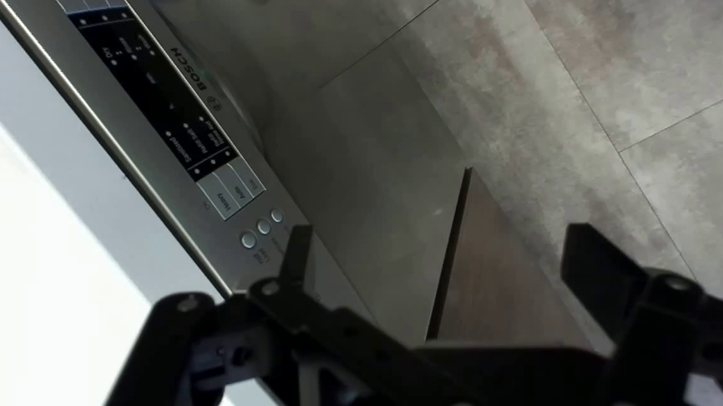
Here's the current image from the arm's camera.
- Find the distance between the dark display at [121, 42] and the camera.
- Approximately 289 mm.
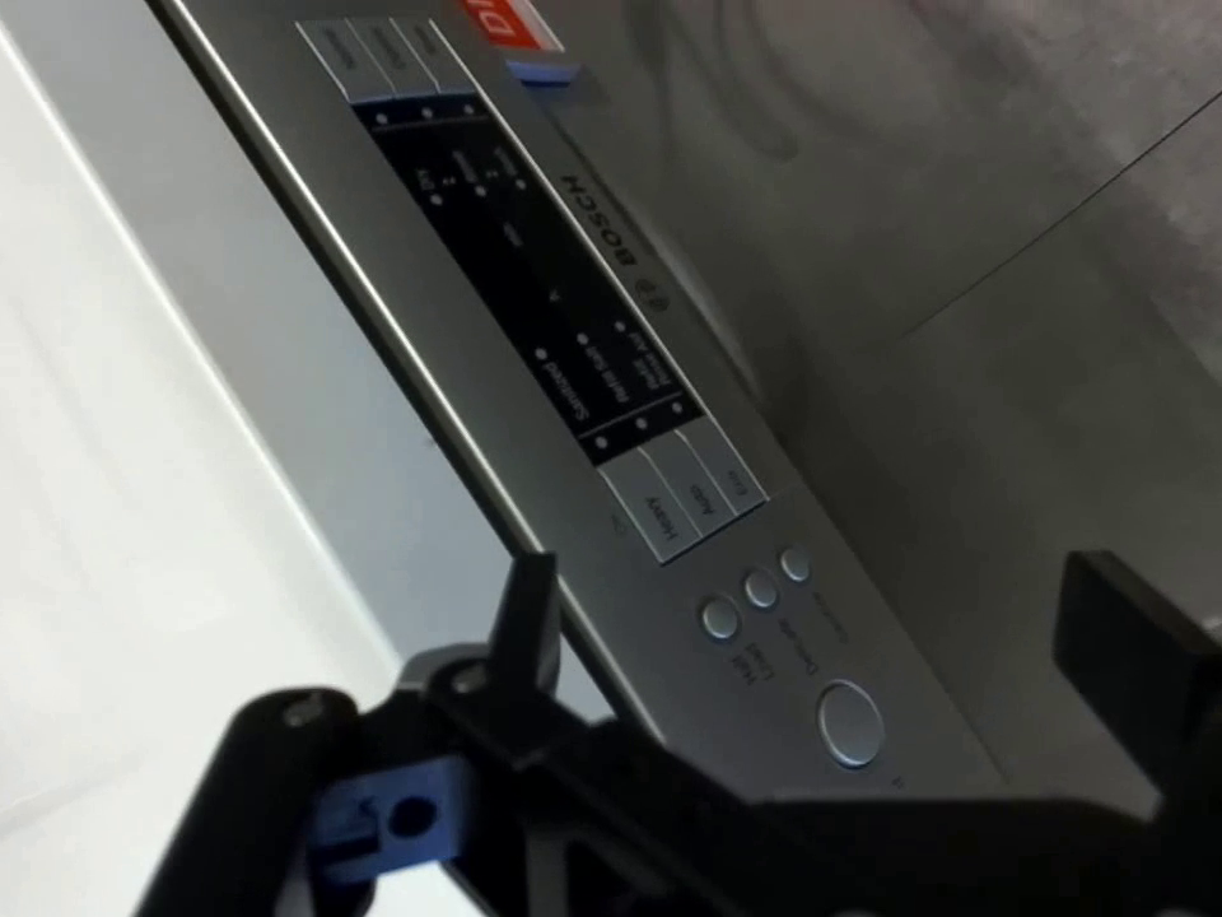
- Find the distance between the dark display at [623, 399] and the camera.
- Approximately 250 mm.
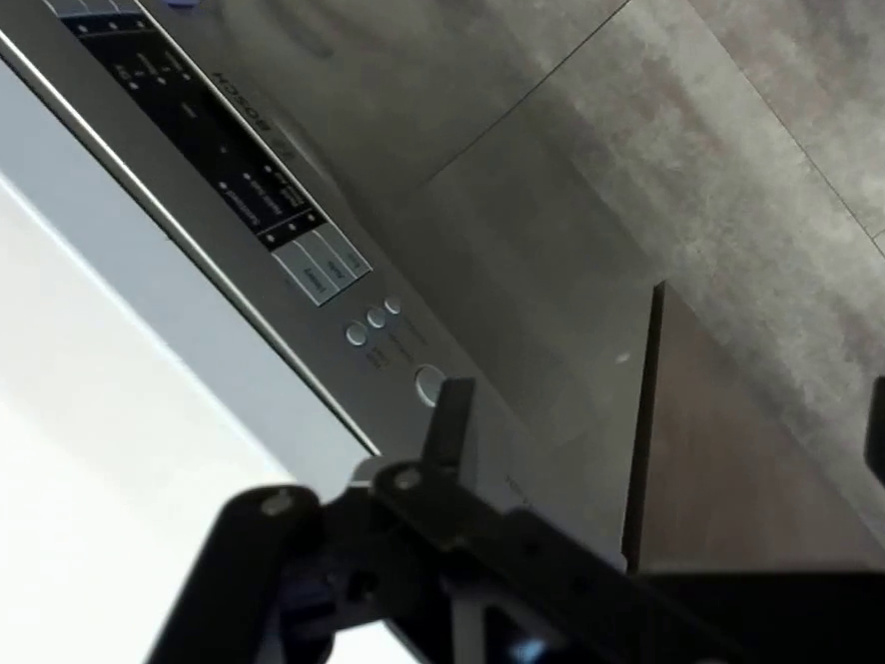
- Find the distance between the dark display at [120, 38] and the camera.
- Approximately 308 mm.
